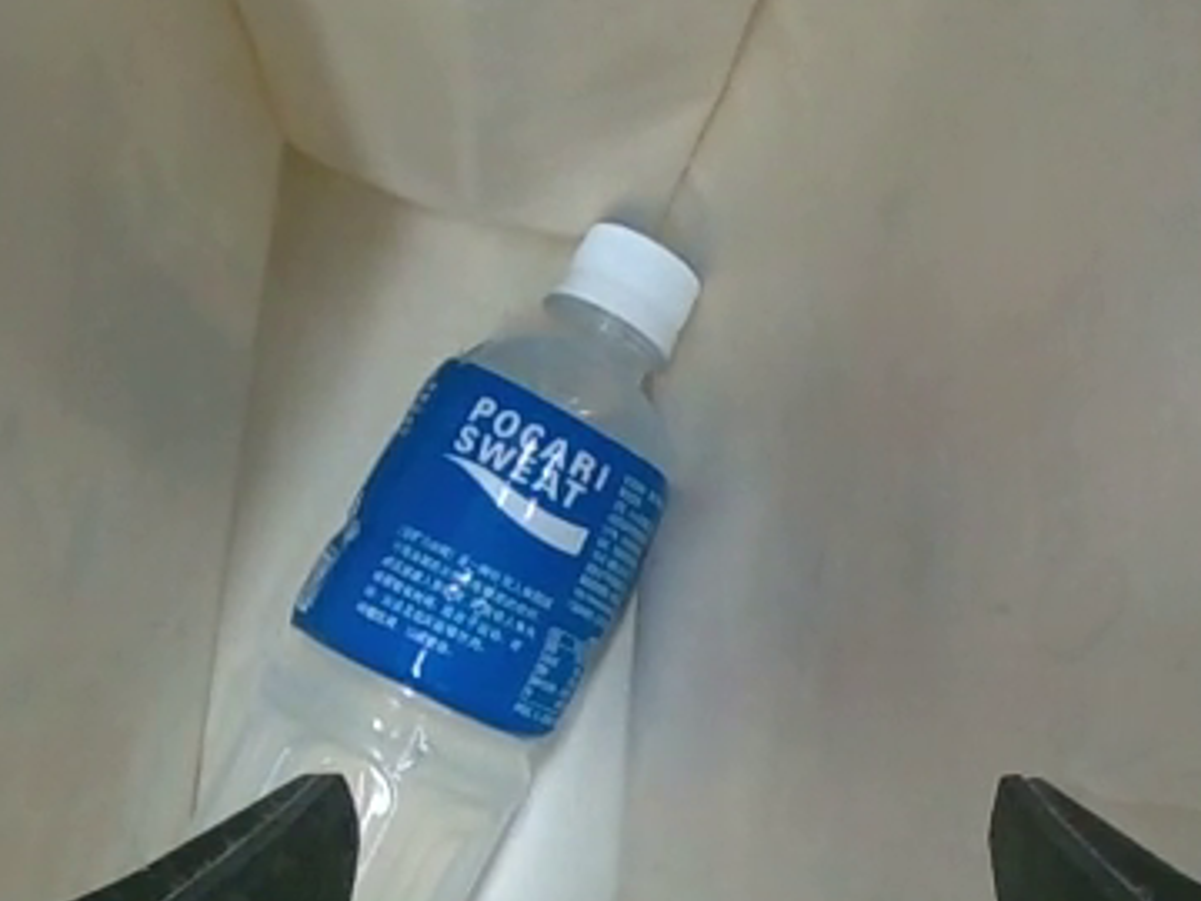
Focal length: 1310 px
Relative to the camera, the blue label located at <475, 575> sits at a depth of 0.274 m.
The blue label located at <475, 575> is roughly 0.062 m across.
